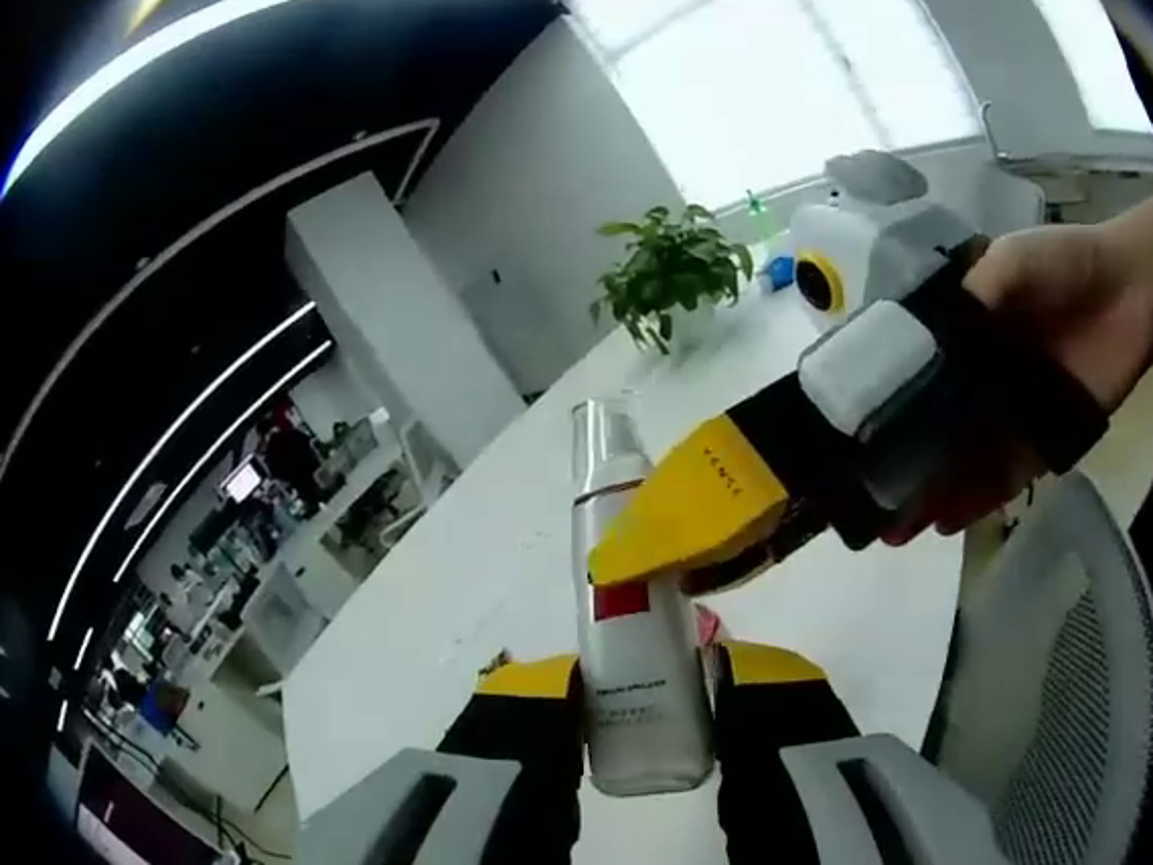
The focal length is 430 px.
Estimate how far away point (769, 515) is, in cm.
9.0
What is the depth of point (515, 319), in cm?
350.2
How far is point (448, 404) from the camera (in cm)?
290.5
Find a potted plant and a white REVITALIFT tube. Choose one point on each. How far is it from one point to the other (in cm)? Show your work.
Potted plant: pixel (681, 268), depth ~ 86.2 cm
White REVITALIFT tube: pixel (641, 663), depth ~ 9.5 cm
Gap in the image plane ~ 46.2 cm
Depth gap = 86.2 - 9.5 = 76.7 cm
Total distance = sqrt(gap in the image plane**2 + depth gap**2) = sqrt(46.2**2 + 76.7**2) = 89.5 cm
